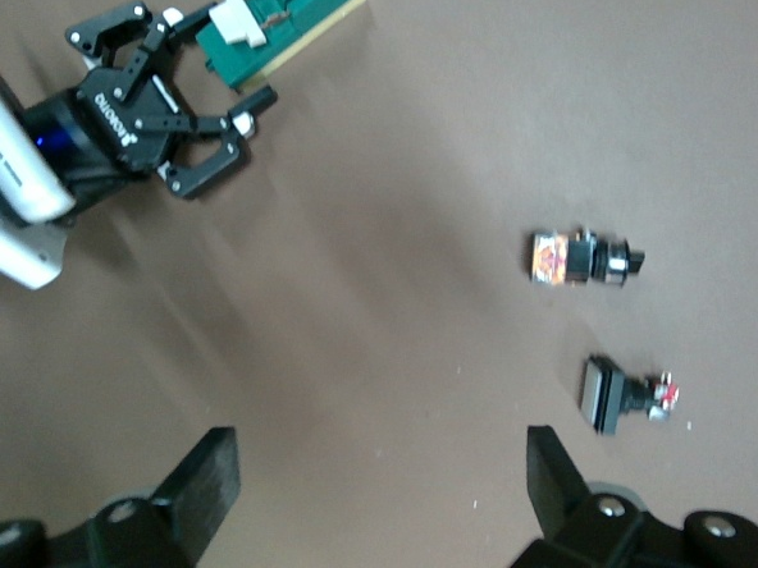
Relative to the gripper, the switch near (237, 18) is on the left.
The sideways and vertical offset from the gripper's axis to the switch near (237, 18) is 10.6 cm to the left and 20.4 cm up.
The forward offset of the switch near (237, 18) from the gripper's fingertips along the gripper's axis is 19.3 cm.
